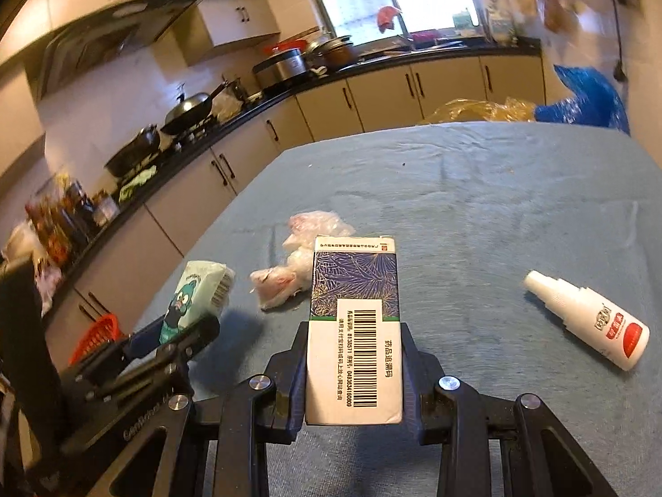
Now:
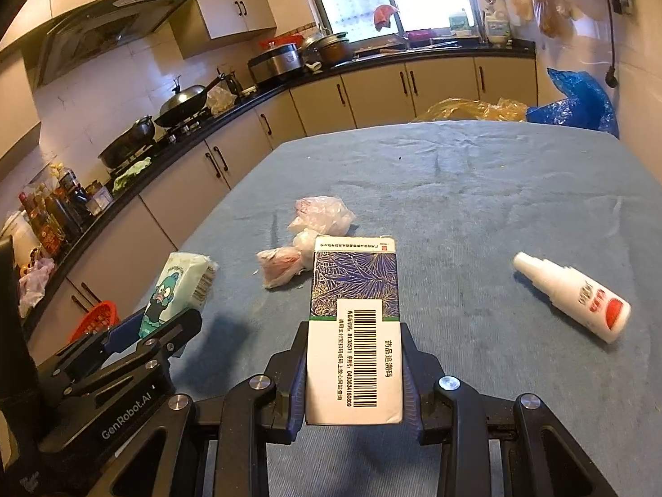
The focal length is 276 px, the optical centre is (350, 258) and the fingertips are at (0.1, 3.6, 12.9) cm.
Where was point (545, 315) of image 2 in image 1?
[557, 339]
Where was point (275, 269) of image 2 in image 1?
[270, 290]
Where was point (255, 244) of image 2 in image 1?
[255, 259]
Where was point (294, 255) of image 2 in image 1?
[288, 276]
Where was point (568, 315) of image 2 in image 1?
[583, 341]
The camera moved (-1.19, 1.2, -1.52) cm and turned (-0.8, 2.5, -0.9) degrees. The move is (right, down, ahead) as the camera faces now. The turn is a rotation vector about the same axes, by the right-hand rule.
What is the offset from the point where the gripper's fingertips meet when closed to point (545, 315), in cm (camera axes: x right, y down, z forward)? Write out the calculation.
Same point in image 1: (557, 339)
Lens distortion: too large to triangulate
Depth ≈ 15.4 cm
Right of the camera ≈ 13.5 cm
Down from the camera ≈ 4.0 cm
From the fingertips = (right, down, depth) - fingertips = (13.5, 4.0, 15.4) - (0.1, 3.6, 12.9) = (13.4, 0.4, 2.5) cm
Between the fingers? no
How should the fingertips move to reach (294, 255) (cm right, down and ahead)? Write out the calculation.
Same point in image 1: (288, 276)
Lens distortion: small
Without the rotation = (288, 276) rotated by (0.8, -2.5, 0.9) degrees = (275, 271)
Parallax in x = 275 - 294 = -19 px
Pixels from centre = 275 - 350 = -75 px
Depth = (focal length · move right - pixels from centre · move ahead) / parallax = (276 · (-1.19) - (-75) · (-1.52)) / (-19) = (-328.44 - 114) / (-19) = -442.44 / (-19) = 23.3 cm
Right of the camera = (x - centre x) · depth / focal length = (294 - 350) · 23.3 / 276 = -4.7 cm
Down from the camera = (y - centre y) · depth / focal length = (255 - 258) · 23.3 / 276 = -0.3 cm
From the fingertips = (right, down, depth) - fingertips = (-4.7, -0.3, 23.3) - (0.1, 3.6, 12.9) = (-4.8, -3.9, 10.4) cm
Between the fingers? no
